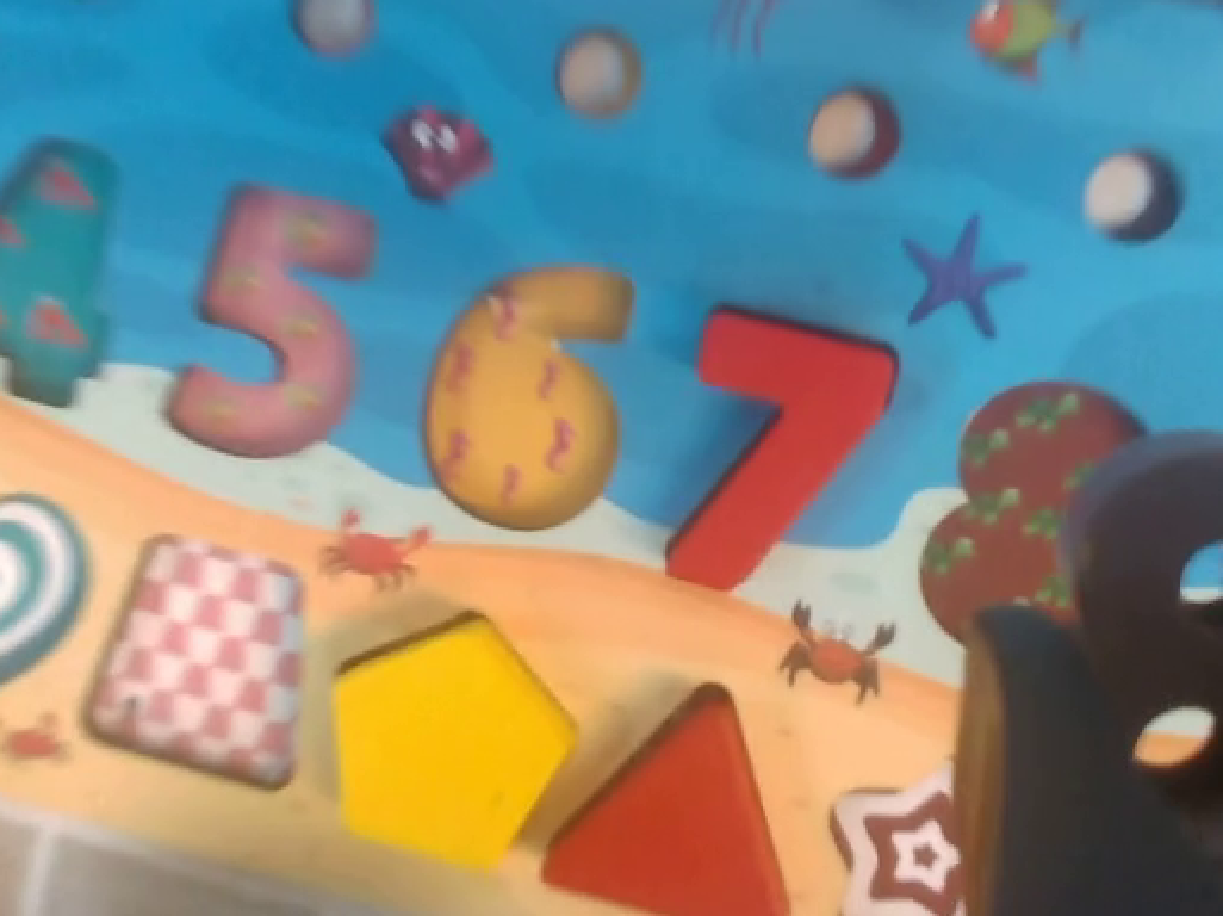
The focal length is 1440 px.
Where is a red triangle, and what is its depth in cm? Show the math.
Location: (671, 840)
Endpoints: (659, 915), (723, 691)
Size in the image = sqrt((723 - 659)^2 + (915 - 691)^2) = 233 px
True size ≈ 3.5 cm
Depth = focal length * true size / size in the image = 1440 * 3.5 / 233 = 21.6 cm
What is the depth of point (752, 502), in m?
0.20
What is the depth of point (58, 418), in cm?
22.3
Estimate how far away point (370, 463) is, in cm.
21.6
